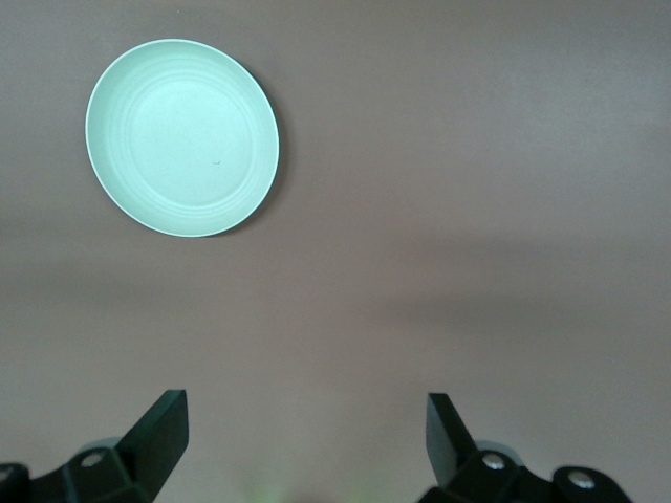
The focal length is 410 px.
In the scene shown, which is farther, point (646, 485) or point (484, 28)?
point (646, 485)

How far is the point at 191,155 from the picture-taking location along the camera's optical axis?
1.641 ft

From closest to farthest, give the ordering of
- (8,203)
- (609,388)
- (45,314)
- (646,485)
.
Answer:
(8,203) < (45,314) < (609,388) < (646,485)

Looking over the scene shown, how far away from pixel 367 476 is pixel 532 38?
65.5 centimetres

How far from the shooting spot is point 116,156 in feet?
1.615

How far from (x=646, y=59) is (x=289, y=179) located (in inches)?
17.93

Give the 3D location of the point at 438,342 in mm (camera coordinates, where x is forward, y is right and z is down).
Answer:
(577, 143, 127)

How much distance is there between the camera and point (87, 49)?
471mm

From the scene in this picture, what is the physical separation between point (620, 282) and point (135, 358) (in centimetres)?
68.9

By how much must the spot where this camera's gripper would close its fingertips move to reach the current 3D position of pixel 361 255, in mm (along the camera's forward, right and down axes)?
(377, 41, -57)

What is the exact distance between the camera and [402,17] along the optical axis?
46.8cm

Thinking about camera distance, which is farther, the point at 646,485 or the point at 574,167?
the point at 646,485

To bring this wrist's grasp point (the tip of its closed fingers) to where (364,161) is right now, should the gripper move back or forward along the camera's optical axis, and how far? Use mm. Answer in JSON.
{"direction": "forward", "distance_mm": 346}

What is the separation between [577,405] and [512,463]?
0.621 meters

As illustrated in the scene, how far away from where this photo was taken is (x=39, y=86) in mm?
480

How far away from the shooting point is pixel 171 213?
514 mm

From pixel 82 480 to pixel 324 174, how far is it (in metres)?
0.446

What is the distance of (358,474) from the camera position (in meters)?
0.636

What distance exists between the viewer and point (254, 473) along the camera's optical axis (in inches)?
24.86

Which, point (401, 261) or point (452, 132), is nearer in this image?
point (452, 132)

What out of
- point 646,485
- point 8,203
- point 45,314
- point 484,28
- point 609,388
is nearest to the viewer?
point 484,28

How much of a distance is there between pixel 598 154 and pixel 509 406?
0.376 metres

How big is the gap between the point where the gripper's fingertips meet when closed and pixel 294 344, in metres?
0.418

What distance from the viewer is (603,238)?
1.774 ft

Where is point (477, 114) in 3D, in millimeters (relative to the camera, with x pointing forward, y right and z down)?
(498, 172, -171)

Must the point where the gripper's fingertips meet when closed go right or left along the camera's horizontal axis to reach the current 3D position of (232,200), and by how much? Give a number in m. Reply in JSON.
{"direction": "left", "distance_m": 0.123}

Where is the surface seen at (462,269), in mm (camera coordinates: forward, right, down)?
(549, 169, 23)
